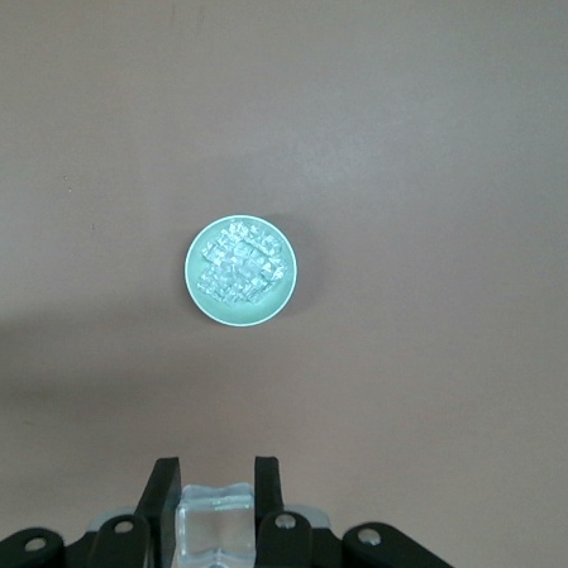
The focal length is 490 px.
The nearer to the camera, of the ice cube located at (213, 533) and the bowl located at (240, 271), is the ice cube.
